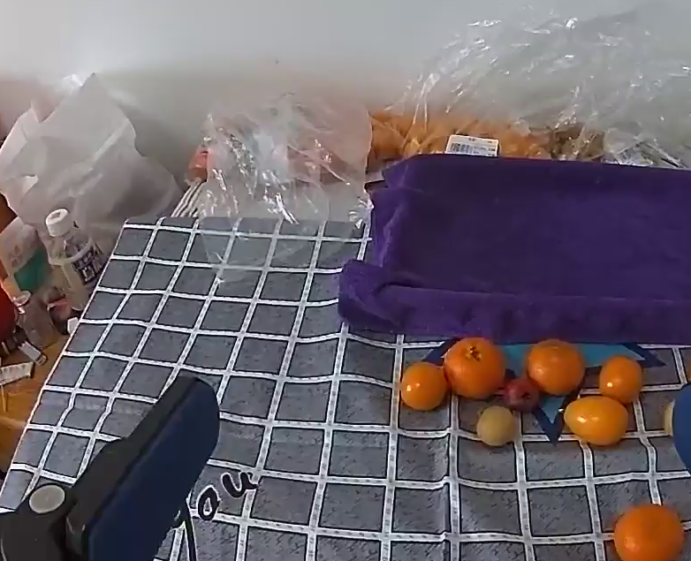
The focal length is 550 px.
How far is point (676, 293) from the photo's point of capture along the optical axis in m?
0.389

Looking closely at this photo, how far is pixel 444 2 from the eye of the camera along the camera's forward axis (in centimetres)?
56.4

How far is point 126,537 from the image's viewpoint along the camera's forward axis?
0.077m

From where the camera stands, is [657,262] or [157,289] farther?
[157,289]

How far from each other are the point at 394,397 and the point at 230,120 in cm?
34.9

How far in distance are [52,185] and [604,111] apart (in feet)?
2.187

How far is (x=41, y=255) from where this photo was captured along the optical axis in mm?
740

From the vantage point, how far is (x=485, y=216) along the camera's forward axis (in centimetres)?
50.2

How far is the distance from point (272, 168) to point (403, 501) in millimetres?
348

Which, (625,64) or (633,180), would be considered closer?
(633,180)

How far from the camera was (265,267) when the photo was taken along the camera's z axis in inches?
19.23

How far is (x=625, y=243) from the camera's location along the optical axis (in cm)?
45.1

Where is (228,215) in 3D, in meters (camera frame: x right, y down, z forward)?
(-0.115, -0.061, 0.518)

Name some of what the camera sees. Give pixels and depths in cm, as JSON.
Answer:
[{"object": "purple cloth tray", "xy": [572, 250], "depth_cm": 45.4}, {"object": "pale round fruit", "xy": [497, 424], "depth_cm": 32.3}]

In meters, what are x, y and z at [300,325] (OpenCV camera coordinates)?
(-0.036, 0.036, 0.433)

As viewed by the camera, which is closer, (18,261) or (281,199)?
(281,199)

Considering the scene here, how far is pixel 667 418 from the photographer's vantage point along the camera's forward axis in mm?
309
